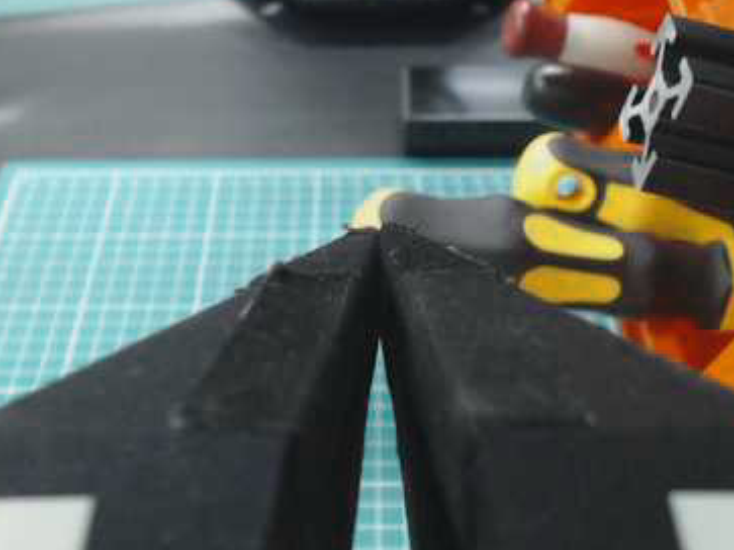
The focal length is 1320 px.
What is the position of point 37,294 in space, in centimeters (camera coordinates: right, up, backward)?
(-13.6, -0.8, -54.4)

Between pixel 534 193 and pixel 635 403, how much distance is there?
248 mm

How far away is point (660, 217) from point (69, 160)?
1.170 feet

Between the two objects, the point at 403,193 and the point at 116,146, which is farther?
the point at 116,146

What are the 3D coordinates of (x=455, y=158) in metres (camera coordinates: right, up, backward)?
(0.041, 0.054, -0.605)

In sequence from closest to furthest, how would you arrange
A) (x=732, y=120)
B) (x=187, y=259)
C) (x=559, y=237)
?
(x=732, y=120)
(x=559, y=237)
(x=187, y=259)

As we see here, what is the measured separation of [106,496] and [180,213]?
51.4 cm

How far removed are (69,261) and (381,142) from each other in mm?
157

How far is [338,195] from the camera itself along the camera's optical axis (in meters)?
0.590

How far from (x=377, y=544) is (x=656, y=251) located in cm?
17.6

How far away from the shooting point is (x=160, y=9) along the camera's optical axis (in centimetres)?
71.5

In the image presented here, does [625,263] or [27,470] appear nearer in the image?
[27,470]

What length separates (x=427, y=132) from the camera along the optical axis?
0.597 meters

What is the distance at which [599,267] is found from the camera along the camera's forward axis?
0.317 meters

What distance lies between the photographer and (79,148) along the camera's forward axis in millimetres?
617

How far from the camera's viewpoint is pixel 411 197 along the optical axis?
31.4cm

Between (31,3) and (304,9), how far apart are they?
158 millimetres

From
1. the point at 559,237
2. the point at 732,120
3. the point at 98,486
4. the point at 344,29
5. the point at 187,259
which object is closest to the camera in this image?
the point at 98,486

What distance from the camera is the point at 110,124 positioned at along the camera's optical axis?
63.2 cm

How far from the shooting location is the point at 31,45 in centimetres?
68.7

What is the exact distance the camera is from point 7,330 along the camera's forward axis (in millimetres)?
528

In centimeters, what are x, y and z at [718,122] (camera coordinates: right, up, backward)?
(5.3, 2.3, -19.9)

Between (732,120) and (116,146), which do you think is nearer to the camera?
(732,120)
